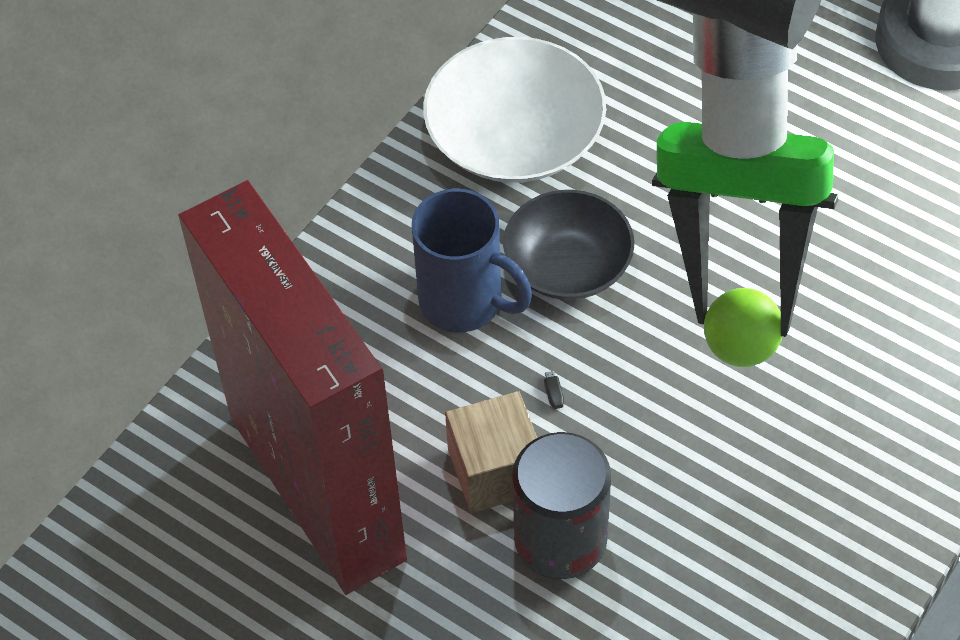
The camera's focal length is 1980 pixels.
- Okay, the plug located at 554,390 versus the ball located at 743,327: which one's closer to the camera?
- the ball
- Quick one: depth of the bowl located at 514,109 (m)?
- 1.81 m
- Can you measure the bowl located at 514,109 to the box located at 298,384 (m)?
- 0.56 m
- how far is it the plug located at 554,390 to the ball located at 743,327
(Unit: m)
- 0.27 m
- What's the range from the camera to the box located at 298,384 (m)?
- 1.32 m
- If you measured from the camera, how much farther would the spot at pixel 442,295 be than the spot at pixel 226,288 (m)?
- 0.27 m
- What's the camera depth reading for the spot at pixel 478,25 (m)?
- 2.89 m
